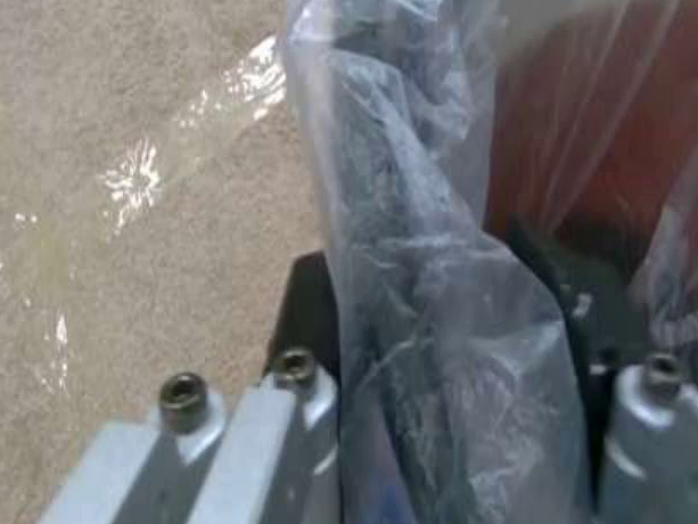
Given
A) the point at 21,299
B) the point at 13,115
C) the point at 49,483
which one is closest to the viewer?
the point at 49,483

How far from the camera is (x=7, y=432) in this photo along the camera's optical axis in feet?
1.187

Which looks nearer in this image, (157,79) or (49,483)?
(49,483)

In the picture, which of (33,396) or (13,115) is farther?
(13,115)

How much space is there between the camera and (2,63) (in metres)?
0.445

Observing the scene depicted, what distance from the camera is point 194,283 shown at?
37.0 centimetres

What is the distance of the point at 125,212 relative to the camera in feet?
1.289

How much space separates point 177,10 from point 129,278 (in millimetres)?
162

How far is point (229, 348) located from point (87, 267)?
0.111m

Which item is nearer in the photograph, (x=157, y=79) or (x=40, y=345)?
(x=40, y=345)

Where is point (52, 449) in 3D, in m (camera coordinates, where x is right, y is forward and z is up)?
(-0.178, 0.353, -0.085)

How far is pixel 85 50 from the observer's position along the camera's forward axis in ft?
1.432

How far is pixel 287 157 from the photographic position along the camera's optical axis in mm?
386

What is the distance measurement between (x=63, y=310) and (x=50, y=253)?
0.034 m

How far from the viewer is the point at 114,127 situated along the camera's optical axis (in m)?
0.414

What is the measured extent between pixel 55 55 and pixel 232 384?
0.248m

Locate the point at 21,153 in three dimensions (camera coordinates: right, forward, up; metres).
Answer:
(-0.234, 0.420, 0.059)

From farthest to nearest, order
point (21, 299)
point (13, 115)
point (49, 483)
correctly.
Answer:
point (13, 115)
point (21, 299)
point (49, 483)

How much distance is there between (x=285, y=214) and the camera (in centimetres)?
37.4

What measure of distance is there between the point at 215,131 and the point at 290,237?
8.5 centimetres

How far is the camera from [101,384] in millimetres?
360

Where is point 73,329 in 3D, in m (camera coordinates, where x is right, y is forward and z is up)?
(-0.176, 0.374, -0.033)

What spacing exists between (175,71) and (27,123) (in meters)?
0.112
